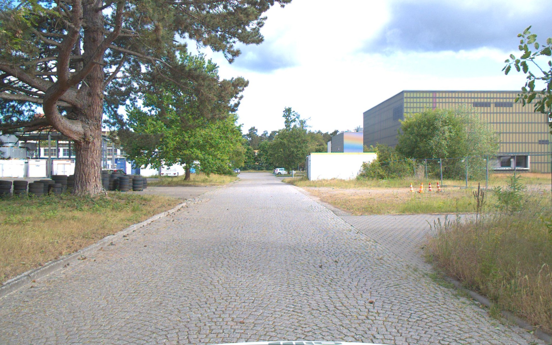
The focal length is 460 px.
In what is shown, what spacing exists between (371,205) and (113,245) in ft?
36.0

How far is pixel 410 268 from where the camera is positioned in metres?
7.39

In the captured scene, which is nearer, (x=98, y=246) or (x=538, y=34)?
(x=538, y=34)

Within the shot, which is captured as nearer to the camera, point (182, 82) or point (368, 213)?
point (368, 213)

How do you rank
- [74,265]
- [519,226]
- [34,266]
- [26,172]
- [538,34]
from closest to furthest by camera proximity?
[538,34] < [34,266] < [74,265] < [519,226] < [26,172]

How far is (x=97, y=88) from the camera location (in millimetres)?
16951

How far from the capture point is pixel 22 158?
77.4m

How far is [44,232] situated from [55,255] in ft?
3.23

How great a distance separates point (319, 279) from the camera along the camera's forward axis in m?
6.46

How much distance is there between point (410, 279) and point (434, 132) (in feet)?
124

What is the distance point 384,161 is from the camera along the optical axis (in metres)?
43.4

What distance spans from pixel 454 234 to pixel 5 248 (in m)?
7.72

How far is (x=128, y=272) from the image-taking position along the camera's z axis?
6975 millimetres

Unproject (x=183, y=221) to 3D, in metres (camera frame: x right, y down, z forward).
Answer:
(-2.88, 1.47, 13.81)

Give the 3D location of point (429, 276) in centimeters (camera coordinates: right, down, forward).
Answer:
(221, 151, 689)

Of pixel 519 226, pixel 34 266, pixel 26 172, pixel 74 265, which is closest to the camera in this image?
pixel 34 266

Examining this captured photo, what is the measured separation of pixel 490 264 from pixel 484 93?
2241 inches

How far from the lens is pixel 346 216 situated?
1519 cm

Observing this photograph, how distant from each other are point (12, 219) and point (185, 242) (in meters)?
4.06

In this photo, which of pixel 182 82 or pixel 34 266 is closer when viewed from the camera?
pixel 34 266

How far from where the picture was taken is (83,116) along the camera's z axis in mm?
16882

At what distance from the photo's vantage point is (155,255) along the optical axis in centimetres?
828

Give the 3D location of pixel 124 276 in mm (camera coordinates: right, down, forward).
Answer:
(-2271, 1481, 6760)
